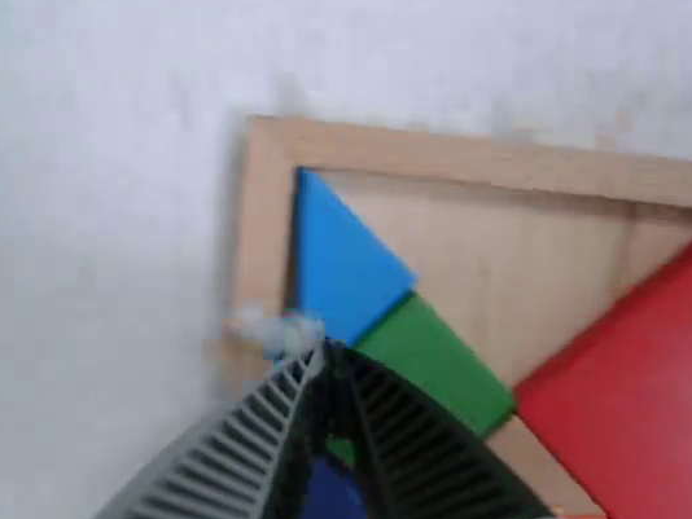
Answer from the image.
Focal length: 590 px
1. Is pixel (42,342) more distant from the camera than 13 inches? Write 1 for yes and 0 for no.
0
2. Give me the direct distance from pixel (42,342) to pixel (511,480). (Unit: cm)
Around 10.5 centimetres.
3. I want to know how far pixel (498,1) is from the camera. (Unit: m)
Around 0.125 metres.
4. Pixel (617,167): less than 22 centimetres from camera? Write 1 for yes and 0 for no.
1
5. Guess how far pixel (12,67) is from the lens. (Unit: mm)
Around 123 millimetres.
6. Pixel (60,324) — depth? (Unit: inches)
Around 5.3 inches.
